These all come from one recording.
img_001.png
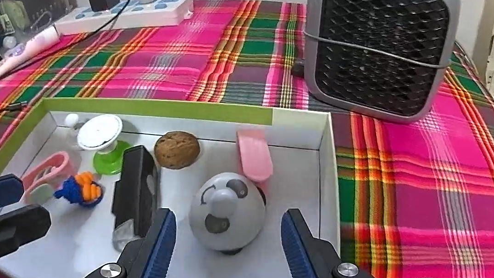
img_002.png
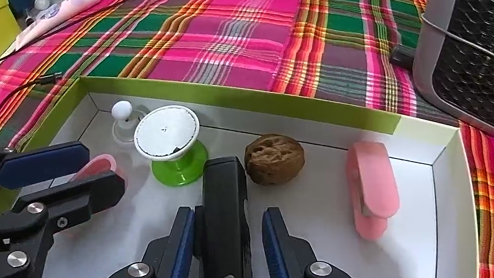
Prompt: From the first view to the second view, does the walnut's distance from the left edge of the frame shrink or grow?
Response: Grow.

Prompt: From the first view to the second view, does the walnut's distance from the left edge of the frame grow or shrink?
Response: Grow.

